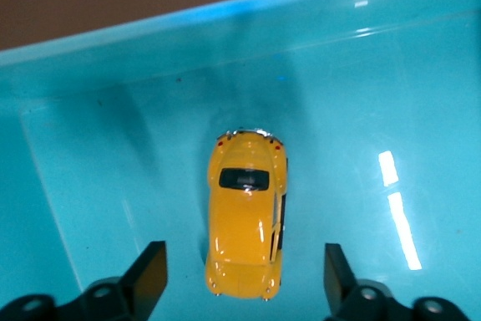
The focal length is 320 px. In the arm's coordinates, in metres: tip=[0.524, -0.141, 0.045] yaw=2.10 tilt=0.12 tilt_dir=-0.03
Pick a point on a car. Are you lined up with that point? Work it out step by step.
Car: pixel (245, 216)
Where the gripper would land: (250, 241)
Gap right in the picture: about -0.002 m
Gap up in the picture: about 0.014 m
Picture right, in the arm's axes = (cos(yaw), sin(yaw)) = (cos(2.10), sin(2.10)) = (-0.505, 0.863)
Picture up, in the arm's axes = (-sin(yaw), cos(yaw)) = (-0.863, -0.505)
Move = gap right * picture right + gap up * picture up = -0.002 * (-0.505, 0.863) + 0.014 * (-0.863, -0.505) = (-0.011, -0.009) m
Goal = tip + move = (0.524, -0.141) + (-0.011, -0.009) = (0.513, -0.150) m
Length of the move = sqrt((-0.011)^2 + (-0.009)^2) = 0.014 m
Lined up (within 0.02 m)? 0.014 < 0.02, so yes
